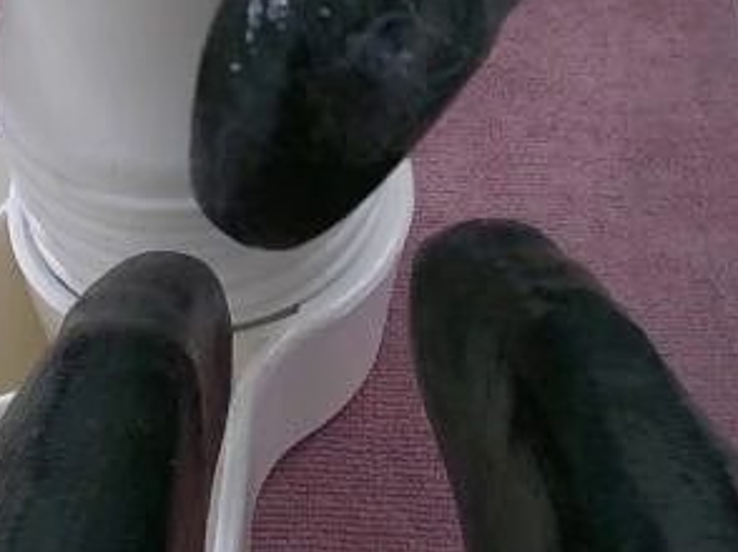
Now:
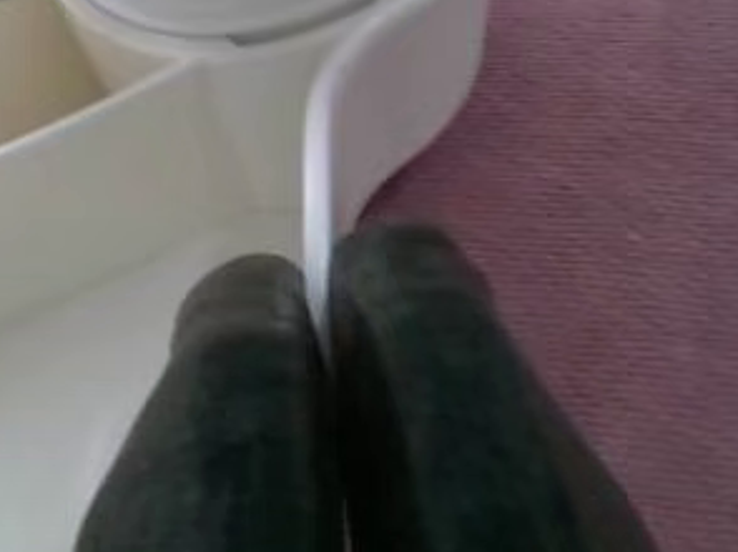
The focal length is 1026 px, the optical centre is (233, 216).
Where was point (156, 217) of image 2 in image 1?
out of view
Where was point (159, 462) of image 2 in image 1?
on the gripper
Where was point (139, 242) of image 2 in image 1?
out of view
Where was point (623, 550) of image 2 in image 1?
on the gripper
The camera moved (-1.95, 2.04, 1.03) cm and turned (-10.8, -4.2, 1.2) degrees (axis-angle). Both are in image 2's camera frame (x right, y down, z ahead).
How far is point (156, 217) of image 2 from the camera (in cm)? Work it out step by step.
In image 1: out of view, so can't triangulate
Estimated depth ≈ 14.9 cm
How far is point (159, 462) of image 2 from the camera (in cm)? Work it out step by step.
In image 1: it moves with the camera, so can't triangulate
Estimated depth ≈ 6.5 cm
